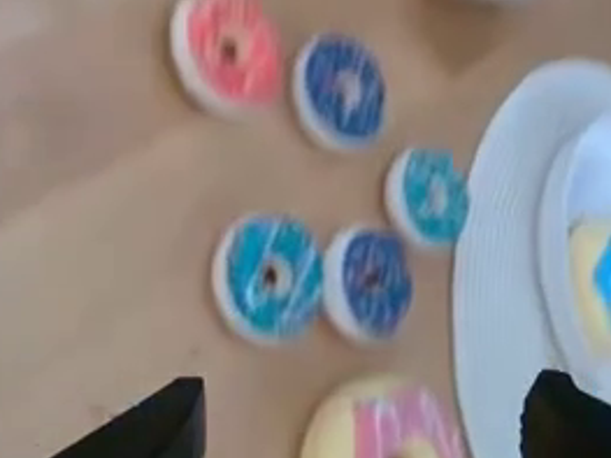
Is the surface at <217, 275> more remote from the camera than the surface at <500, 101>?
no
How far would I have to move to get from the surface at <558, 342> to the surface at <254, 384> in a straight line?
217 millimeters
Estimate depth: the surface at <463, 426>.
375 millimeters
Tell me which of the surface at <254, 384> and the surface at <586, 363> sits nearer to the lens.
the surface at <254, 384>
